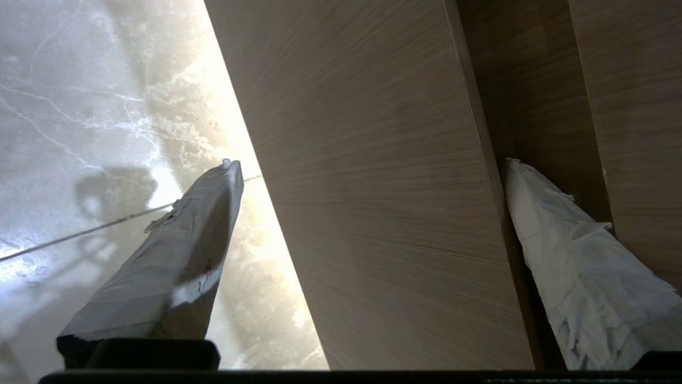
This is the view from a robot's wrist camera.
does the point at 413,209 sit further than 8.7 centimeters away from the lens Yes
What is the depth value of the point at 512,162 in cm? ~11.0 centimeters
The point at 356,343 or the point at 28,227: which one is farther away from the camera? The point at 28,227
Along the viewing direction, how far away is the point at 301,126 in cm? ~21.6 centimeters
How much distance separates the camera from the point at 157,192 in cm? ~44.7 centimeters
the depth at the point at 318,312 in cm? ~30.9 centimeters
